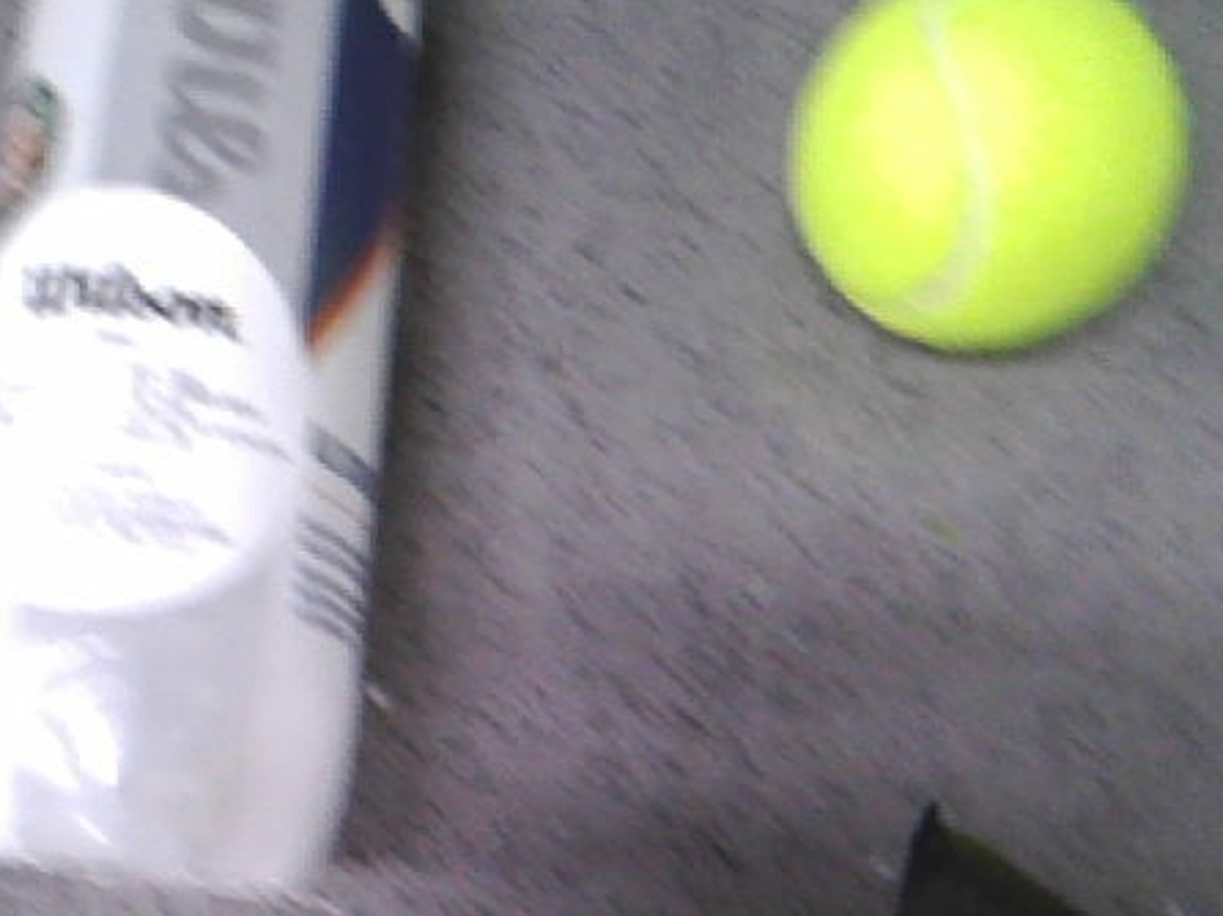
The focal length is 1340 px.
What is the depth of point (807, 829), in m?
0.253
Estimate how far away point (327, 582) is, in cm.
22.9
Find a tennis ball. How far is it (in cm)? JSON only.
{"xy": [988, 130], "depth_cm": 22.7}
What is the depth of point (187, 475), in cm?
21.4
